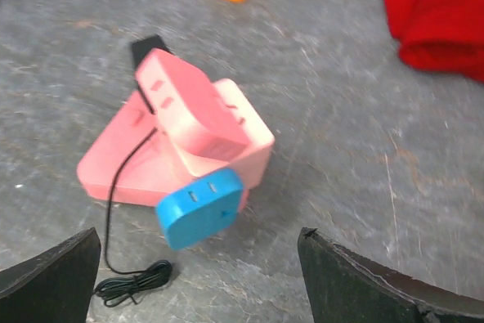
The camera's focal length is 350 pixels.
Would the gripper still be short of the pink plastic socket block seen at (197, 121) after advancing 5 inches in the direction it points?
no
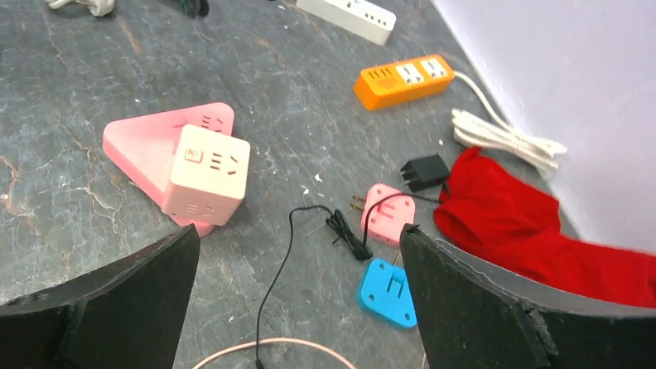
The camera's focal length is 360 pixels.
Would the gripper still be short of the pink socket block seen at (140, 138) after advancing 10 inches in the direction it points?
no
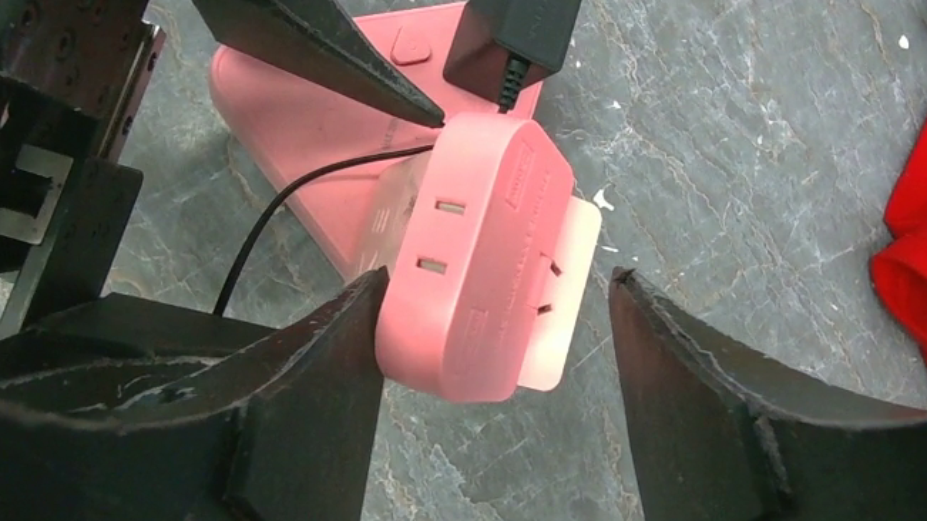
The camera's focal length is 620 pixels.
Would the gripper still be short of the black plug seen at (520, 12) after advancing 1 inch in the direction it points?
yes
